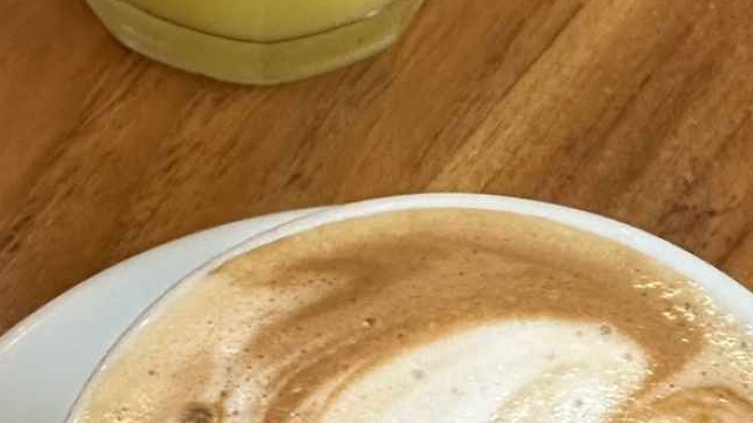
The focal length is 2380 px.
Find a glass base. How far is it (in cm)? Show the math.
Pixel: (232, 49)
Endpoints: (93, 11), (390, 44)
Span in pixels = sqrt((390 - 93)**2 + (44 - 11)**2) = 299 px
True span ~ 4.5 cm
Depth = focal length * true span / span in pixels = 2380 * 4.5 / 299 = 35.8 cm
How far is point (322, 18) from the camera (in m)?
0.36
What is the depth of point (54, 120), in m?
0.35
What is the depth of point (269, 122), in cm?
36.1
